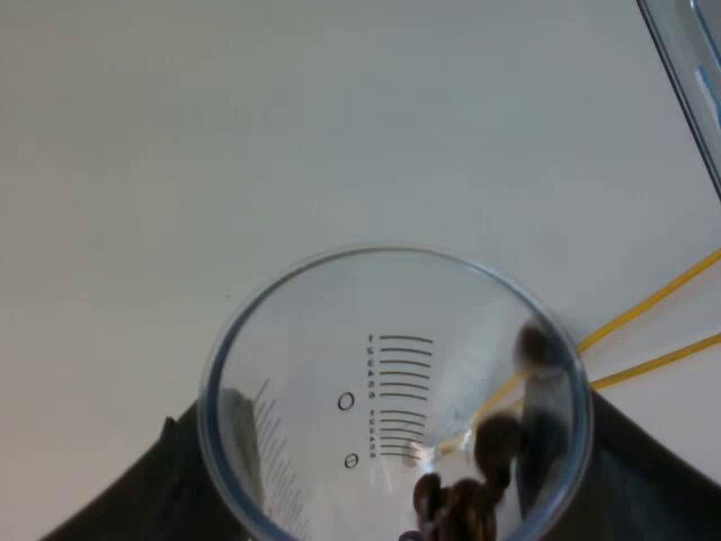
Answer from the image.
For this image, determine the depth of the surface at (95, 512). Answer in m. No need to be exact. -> Roughly 0.08 m from the viewpoint.
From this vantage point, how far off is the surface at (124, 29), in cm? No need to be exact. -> It's roughly 60 cm from the lens.
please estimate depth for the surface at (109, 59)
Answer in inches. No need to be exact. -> Around 23 in.
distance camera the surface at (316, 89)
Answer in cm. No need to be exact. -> 60 cm, roughly.
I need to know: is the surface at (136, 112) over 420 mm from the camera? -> yes
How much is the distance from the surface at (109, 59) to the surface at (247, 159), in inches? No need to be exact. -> It comes to 6 in.
